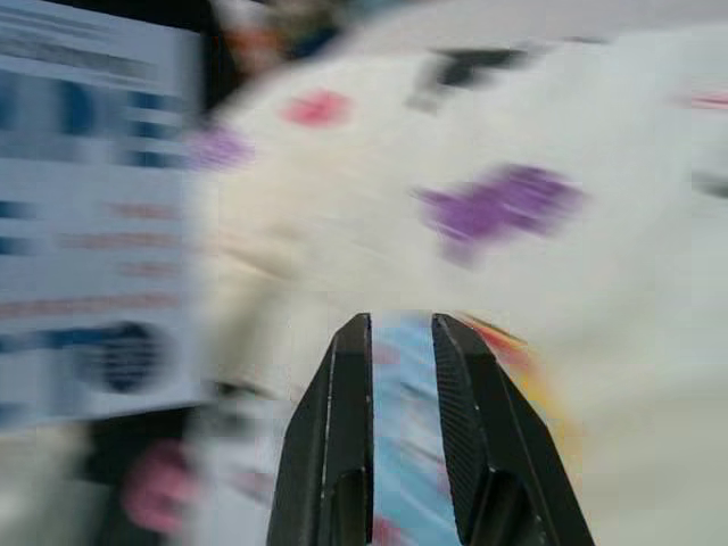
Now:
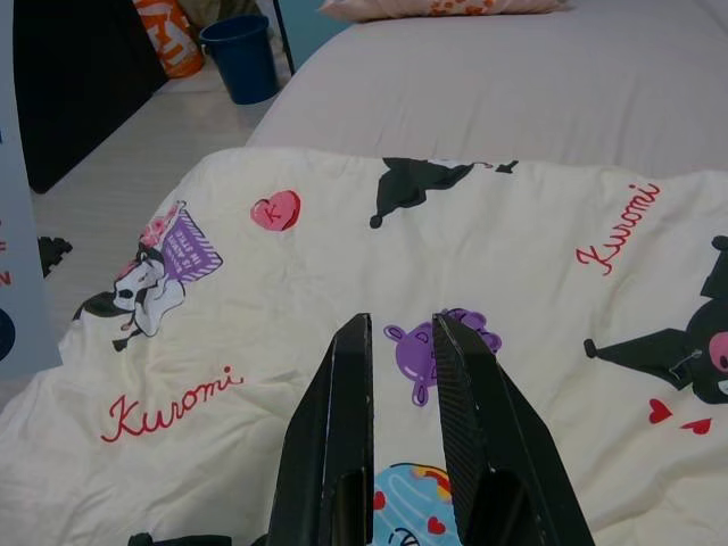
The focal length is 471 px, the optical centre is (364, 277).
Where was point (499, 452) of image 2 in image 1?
on the gripper
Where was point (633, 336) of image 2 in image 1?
out of view
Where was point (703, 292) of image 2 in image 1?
out of view
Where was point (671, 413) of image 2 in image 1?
out of view
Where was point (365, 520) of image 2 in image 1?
on the gripper
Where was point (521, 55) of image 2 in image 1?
out of view
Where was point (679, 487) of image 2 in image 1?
out of view
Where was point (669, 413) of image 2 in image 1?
out of view
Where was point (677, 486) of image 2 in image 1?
out of view
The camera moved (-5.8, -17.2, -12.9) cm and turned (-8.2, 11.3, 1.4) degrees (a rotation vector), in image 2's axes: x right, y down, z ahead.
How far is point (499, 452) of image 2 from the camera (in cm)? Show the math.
Match in image 1: it moves with the camera, so can't triangulate
Estimated depth ~ 7.2 cm
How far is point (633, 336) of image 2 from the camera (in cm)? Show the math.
Match in image 1: out of view, so can't triangulate
Estimated depth ~ 45.4 cm
